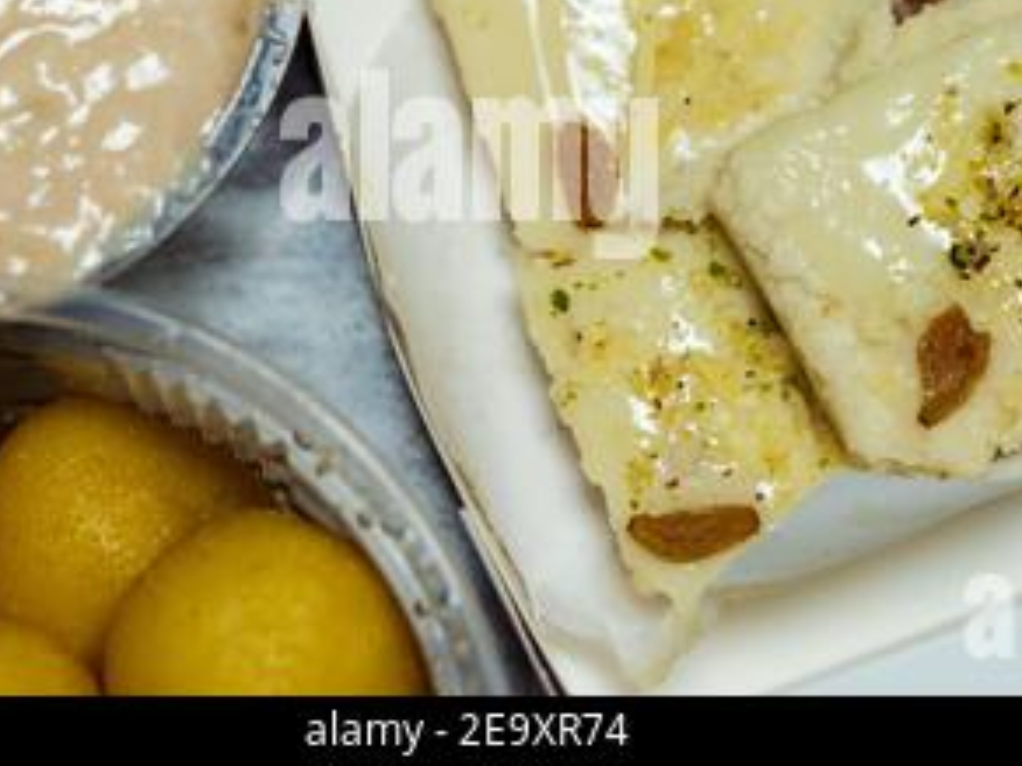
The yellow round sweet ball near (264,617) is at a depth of 0.37m.
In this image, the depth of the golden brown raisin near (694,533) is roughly 0.42m.
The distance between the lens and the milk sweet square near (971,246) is 0.42m.
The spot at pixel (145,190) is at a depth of 0.41m.
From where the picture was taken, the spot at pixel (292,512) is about 0.40m away.
